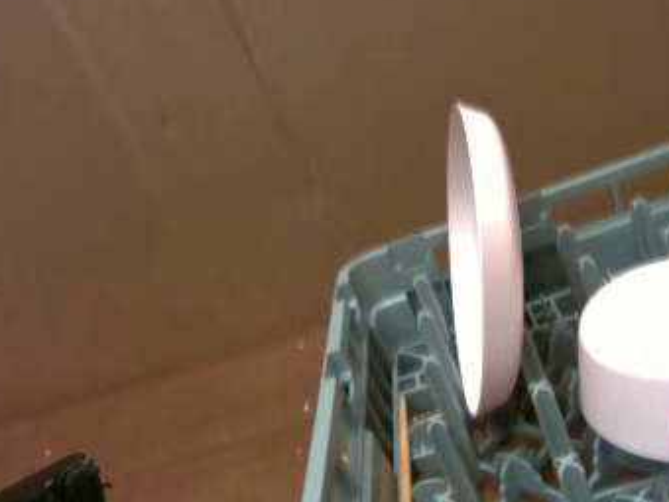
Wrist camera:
Between pixel <583, 296> and pixel <115, 292>, how much farther out is the latter (centimetres)? Return JSON. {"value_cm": 26.5}
What is the distance between pixel <583, 296> and pixel <115, 292>, measured point to point (centimetres)? Return JSON. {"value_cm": 48.0}
How far does pixel <160, 402> sit from pixel <538, 223> (centimetres)? Return JSON. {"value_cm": 41.7}
In terms of distance to the camera, which is greater: pixel <538, 223> or pixel <215, 384>? Return JSON. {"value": "pixel <215, 384>"}
Checking: how far is pixel <113, 300> from my camera right now (centimetres)? Return JSON. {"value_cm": 69.9}
